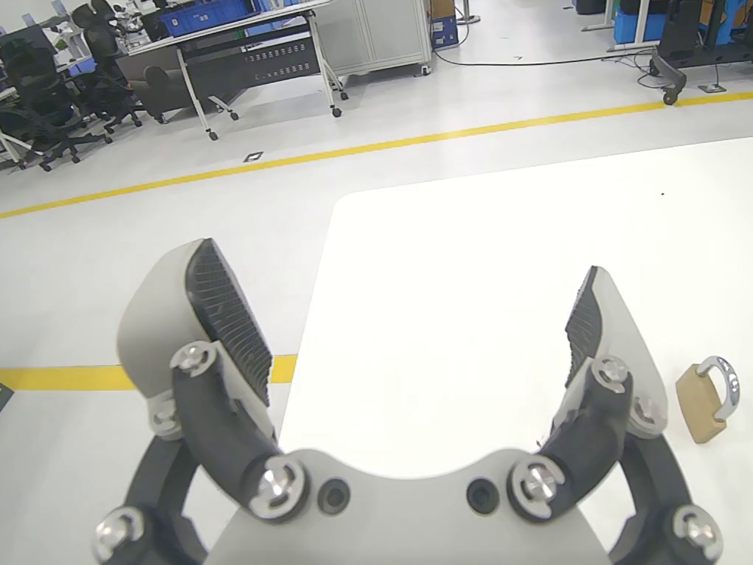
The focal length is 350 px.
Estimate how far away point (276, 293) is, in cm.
144.4
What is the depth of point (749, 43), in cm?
206.9
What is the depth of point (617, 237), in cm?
37.4
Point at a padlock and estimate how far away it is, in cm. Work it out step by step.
Pixel: (704, 416)
Edges: (696, 365), (724, 428)
Size in pixels = sqrt((724 - 696)^2 + (428 - 365)^2) = 69 px
True size ≈ 4.2 cm
Distance = focal length * true size / size in pixels = 350 * 4.2 / 69 = 21.3 cm
